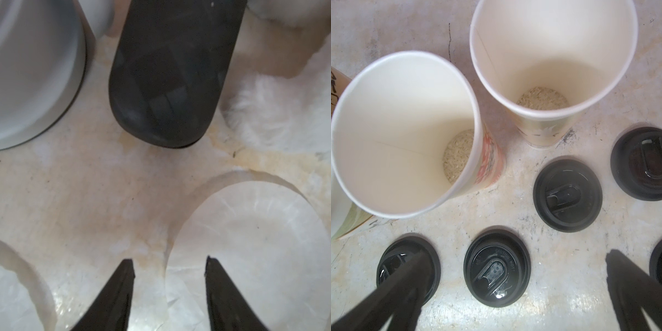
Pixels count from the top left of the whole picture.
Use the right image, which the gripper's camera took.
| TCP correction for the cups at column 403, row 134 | left: 9.5 cm / up: 3.8 cm |
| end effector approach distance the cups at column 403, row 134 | 8.6 cm |
